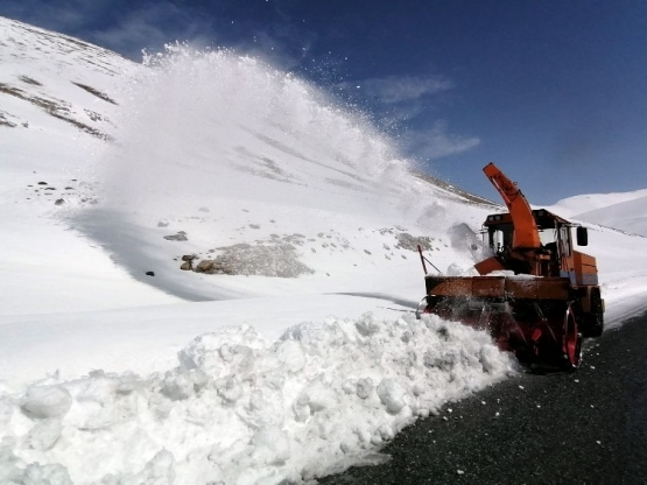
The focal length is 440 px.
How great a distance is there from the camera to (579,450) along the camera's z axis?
12.4ft

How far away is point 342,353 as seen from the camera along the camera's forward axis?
499 cm

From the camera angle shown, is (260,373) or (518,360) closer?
(260,373)

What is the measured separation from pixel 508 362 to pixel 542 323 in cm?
80

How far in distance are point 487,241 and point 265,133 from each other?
53200 mm

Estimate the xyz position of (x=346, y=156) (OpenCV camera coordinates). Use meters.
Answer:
(1.07, -3.79, 19.44)

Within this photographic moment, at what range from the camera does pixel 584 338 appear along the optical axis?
29.0ft

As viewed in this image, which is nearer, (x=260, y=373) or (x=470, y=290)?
(x=260, y=373)

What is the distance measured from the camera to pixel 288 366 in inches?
175

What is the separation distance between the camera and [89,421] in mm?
3330

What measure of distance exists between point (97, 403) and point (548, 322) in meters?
5.82

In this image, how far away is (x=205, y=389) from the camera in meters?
3.96

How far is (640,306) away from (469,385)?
39.7ft

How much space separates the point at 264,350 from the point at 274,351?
12 cm

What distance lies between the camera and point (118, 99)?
5666 cm

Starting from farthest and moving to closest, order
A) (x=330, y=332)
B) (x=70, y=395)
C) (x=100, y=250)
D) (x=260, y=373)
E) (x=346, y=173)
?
(x=346, y=173), (x=100, y=250), (x=330, y=332), (x=260, y=373), (x=70, y=395)

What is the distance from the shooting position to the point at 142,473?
317 centimetres

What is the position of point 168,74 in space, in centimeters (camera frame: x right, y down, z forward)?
(-755, -829, 2242)

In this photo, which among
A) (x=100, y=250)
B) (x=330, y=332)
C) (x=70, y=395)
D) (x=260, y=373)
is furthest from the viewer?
(x=100, y=250)

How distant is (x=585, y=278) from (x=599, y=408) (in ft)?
18.0

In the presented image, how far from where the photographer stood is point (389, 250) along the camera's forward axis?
70.0 feet

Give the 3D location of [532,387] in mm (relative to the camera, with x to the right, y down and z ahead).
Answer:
(2690, 1869, 5442)

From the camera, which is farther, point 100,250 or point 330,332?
point 100,250
